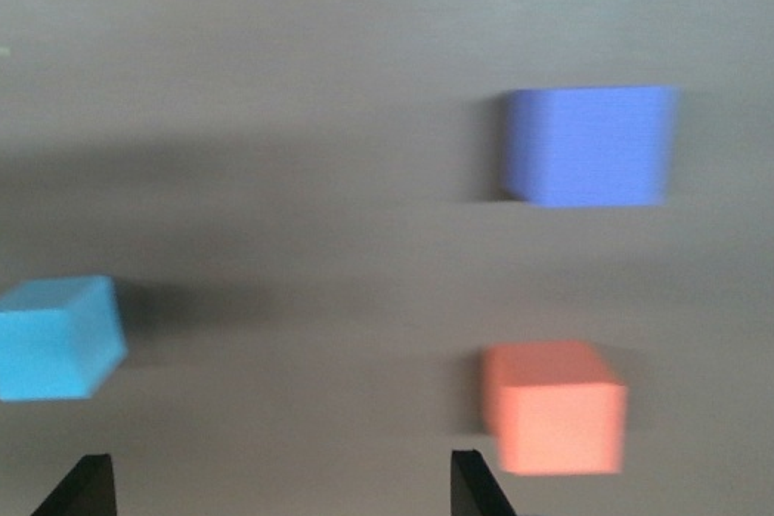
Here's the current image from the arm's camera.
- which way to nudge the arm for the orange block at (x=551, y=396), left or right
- Should be right.
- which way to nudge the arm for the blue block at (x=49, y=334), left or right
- Should be left.
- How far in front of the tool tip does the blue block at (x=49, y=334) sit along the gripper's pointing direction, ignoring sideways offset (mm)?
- 173 millimeters.
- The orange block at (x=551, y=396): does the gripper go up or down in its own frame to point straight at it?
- The gripper should go down.
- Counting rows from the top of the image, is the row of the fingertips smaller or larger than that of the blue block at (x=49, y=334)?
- The row number is larger for the fingertips.
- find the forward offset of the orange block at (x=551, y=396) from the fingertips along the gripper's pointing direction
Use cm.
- About 16.0 centimeters, forward only.
